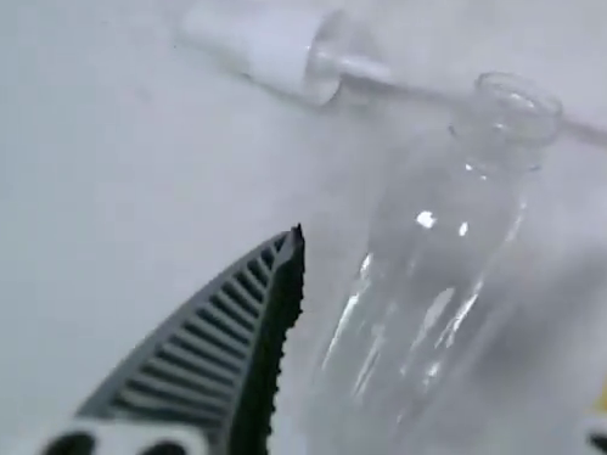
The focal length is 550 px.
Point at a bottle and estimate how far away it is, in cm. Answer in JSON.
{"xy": [423, 297], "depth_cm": 17.1}
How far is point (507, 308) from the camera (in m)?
0.158
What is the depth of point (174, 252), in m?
0.224
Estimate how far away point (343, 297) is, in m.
0.188
